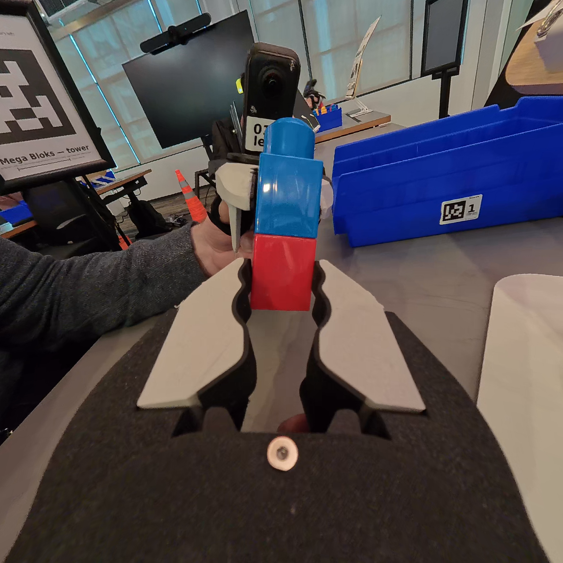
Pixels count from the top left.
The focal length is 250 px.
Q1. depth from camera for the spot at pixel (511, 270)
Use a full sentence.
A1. The camera's distance to the spot at pixel (511, 270) comes out to 23.8 cm.

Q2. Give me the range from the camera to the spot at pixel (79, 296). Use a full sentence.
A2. The spot at pixel (79, 296) appears at a camera distance of 28.2 cm.

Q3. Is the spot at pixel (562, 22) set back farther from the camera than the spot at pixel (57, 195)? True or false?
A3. false

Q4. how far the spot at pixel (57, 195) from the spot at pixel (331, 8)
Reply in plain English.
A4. Straight-line distance, the spot at pixel (57, 195) to the spot at pixel (331, 8): 455.0 cm.

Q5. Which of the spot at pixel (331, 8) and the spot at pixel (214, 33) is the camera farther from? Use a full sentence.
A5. Between the spot at pixel (331, 8) and the spot at pixel (214, 33), the one lying at greater depth is the spot at pixel (331, 8).

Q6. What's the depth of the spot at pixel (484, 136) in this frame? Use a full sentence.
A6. The camera sees the spot at pixel (484, 136) at a depth of 40.1 cm.

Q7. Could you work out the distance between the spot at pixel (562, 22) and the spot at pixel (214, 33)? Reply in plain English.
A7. Straight-line distance, the spot at pixel (562, 22) to the spot at pixel (214, 33): 394.9 cm.

